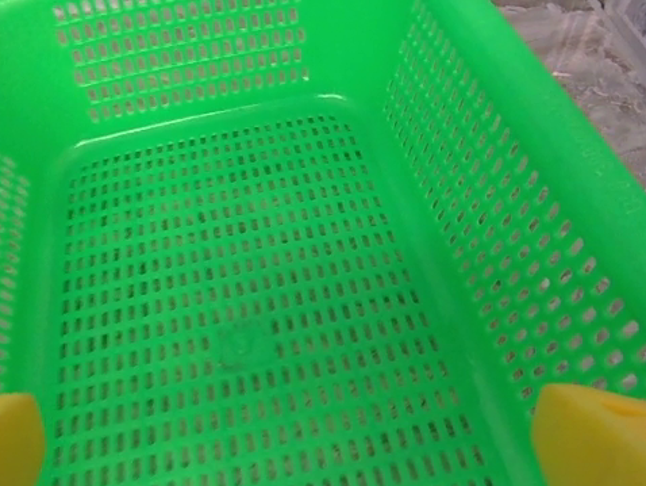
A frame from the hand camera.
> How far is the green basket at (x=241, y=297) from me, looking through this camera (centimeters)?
Its depth is about 25.1 centimeters.
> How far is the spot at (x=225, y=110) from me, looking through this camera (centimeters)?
Its depth is about 31.7 centimeters.
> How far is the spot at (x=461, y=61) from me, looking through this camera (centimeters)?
Its depth is about 22.4 centimeters.
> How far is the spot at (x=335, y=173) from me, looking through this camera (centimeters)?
Its depth is about 29.0 centimeters.
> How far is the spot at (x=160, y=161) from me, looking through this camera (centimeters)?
Its depth is about 30.3 centimeters.
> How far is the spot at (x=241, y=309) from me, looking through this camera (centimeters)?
Its depth is about 24.8 centimeters.
